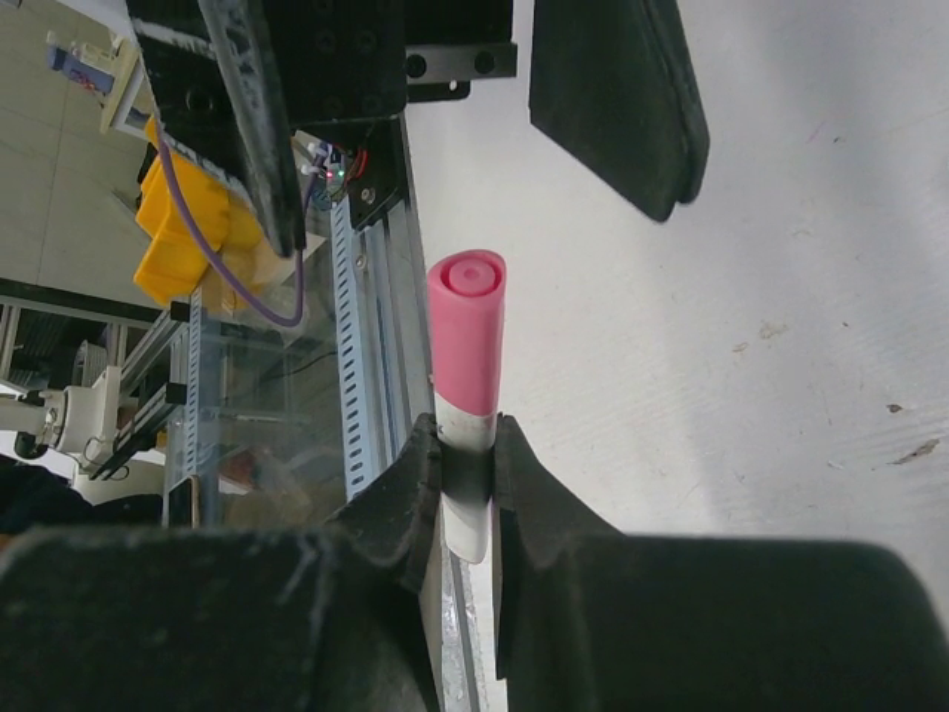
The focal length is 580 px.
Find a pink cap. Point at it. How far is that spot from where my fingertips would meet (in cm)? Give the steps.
Where the fingertips would meet: at (471, 428), depth ≈ 14.9 cm
Pink cap: at (469, 281), depth ≈ 8.4 cm
Ahead = object depth − fingertip depth = 8.4 − 14.9 = -6.5 cm
Right of the fingertips ≈ 0.0 cm
Down from the fingertips ≈ -2.9 cm
Total distance = √(ahead² + right² + down²) = √((-6.5)² + 0.0² + (-2.9)²) = 7.1 cm
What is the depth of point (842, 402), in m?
0.216
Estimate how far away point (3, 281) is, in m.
2.208
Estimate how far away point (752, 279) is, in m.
0.248
